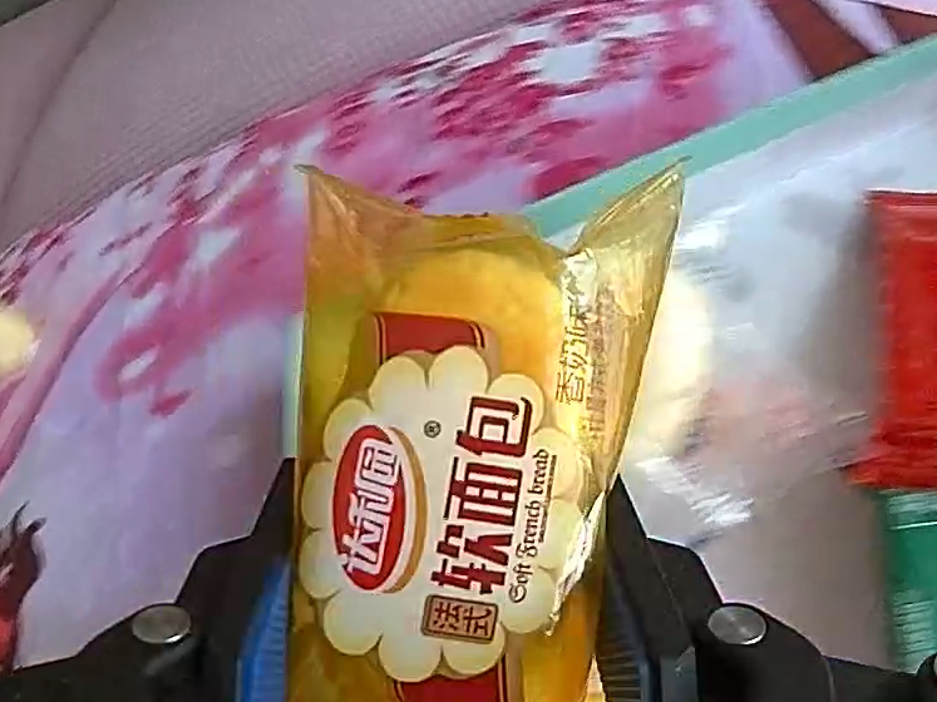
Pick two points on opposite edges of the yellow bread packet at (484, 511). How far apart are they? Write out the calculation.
Physical size: about 3.9 cm
Edge pixels: (297, 501), (602, 518)
Apparent size = sqrt((602 - 297)^2 + (518 - 501)^2) = 305 px
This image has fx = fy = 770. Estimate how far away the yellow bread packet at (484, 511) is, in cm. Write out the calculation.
Distance = focal length * physical size / apparent size = 770 * 3.9 / 305 = 9.8 cm
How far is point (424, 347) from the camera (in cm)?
9.8
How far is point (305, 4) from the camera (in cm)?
46.9
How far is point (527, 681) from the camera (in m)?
0.089
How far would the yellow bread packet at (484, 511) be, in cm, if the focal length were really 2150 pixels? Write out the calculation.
Distance = focal length * physical size / apparent size = 2150 * 3.9 / 305 = 27.5 cm
